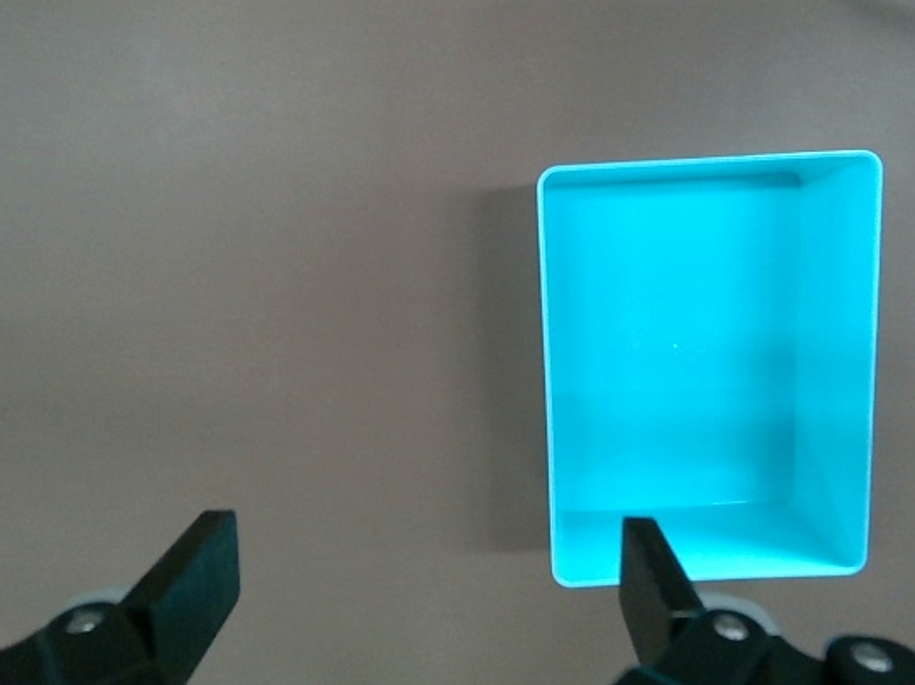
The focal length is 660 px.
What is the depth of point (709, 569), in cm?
50.9
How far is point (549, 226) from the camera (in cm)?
56.5
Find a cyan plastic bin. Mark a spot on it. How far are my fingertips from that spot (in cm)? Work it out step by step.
Where the fingertips would meet: at (435, 527), depth ~ 16.4 cm
Cyan plastic bin: at (708, 282), depth ~ 57.0 cm
Ahead = object depth - fingertip depth = 57.0 - 16.4 = 40.6 cm
Right of the fingertips ~ 21.1 cm
Down from the fingertips ~ -6.6 cm
Distance = sqrt(ahead**2 + right**2 + down**2) = sqrt(40.6**2 + 21.1**2 + (-6.6)**2) = 46.2 cm
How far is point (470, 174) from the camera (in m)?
0.562
